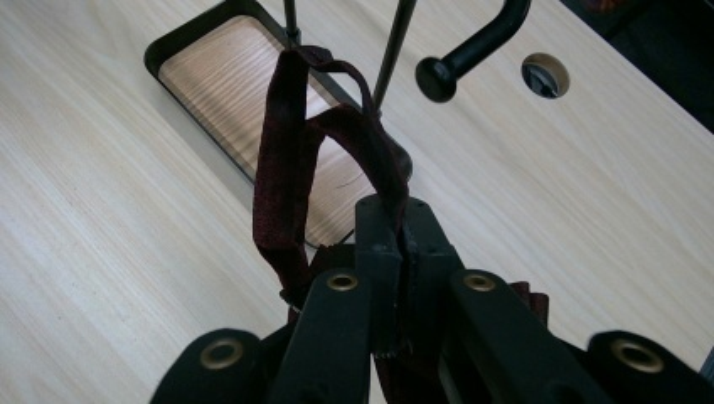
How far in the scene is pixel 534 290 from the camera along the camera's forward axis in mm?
289

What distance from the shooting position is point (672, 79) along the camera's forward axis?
1.20 meters

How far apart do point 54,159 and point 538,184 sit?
37.9 centimetres

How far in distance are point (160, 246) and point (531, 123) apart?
322 mm

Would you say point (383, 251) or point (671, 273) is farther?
point (671, 273)

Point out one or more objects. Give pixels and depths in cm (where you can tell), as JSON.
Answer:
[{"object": "tray", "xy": [197, 34], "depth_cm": 28.9}, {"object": "dark red strap", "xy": [290, 152]}]

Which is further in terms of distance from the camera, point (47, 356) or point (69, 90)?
point (69, 90)

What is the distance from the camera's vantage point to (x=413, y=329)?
82mm

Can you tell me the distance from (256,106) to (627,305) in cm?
34.0

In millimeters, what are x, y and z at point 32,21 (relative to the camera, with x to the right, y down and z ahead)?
(-255, -144, 288)

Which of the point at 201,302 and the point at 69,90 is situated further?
the point at 69,90

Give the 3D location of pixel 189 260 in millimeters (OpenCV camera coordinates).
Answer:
(-118, 41, 259)

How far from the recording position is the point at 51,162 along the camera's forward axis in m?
0.26

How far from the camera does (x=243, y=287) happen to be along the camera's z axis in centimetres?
25.9

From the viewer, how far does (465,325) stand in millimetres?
65

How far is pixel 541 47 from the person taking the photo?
35.1 centimetres

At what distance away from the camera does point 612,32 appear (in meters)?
1.20

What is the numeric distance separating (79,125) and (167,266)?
12.9cm
